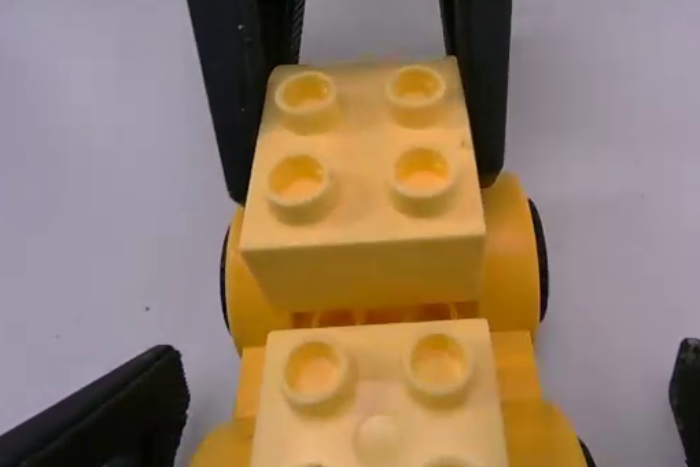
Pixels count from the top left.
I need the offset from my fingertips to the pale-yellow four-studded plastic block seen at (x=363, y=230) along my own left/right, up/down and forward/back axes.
left 0.009 m, up 0.034 m, back 0.007 m
